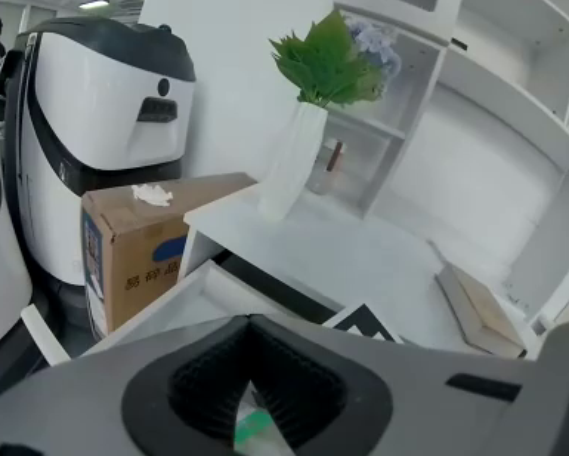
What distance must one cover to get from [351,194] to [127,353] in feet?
2.70

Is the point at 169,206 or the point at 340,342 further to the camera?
the point at 169,206

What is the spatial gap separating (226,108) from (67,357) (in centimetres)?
90.7

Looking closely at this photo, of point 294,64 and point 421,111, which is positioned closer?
point 294,64

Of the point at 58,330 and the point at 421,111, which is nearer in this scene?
the point at 421,111

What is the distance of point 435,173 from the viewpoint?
2.370ft

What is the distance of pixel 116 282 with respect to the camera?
1.240ft

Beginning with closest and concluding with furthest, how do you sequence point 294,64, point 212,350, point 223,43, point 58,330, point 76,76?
point 212,350 → point 294,64 → point 76,76 → point 58,330 → point 223,43

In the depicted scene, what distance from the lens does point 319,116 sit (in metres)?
0.33

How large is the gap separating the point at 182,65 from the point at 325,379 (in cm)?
80.5

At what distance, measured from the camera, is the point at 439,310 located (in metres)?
0.38

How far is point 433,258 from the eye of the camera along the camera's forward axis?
628 mm

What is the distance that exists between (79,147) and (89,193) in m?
0.17

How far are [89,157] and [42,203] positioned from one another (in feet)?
0.76

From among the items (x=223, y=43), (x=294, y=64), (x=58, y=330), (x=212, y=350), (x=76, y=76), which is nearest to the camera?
(x=212, y=350)

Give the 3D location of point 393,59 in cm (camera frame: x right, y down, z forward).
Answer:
(18.4, -25.8, 29.1)

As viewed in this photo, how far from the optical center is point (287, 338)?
8.8cm

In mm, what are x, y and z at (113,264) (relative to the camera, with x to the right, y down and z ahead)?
(-320, 75, 345)

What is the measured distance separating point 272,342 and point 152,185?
49.5 cm

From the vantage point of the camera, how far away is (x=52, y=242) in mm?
469

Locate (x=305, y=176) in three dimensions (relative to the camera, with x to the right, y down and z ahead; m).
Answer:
(0.036, -0.086, 0.375)

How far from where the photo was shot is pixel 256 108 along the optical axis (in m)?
0.77

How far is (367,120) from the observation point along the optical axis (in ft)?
1.69
